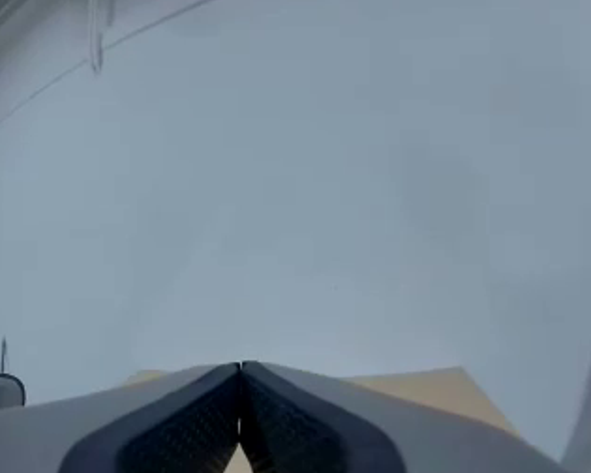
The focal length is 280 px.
Operator: Calculate the distance from the spot at 196,57 to the spot at 141,259. Measure in mm. Tell me briefly.
Robot: Around 763 mm, point to point.
Operator: Does the spot at 141,259 lie beyond 400 mm of the camera? (yes/no)
Robot: Yes.
Operator: Give an estimate of the distance between the spot at 342,156 and the spot at 428,151. Measure in mm. Tell me briefly.
Robot: Close to 238 mm.
Operator: what is distance between the spot at 257,171 and the spot at 203,66
Measure in mm. Tell me briefly.
Robot: Around 465 mm.
Operator: What's the camera's distance to the spot at 265,284? Measure in mm. Answer in a sentence.
Robot: Its depth is about 799 mm.
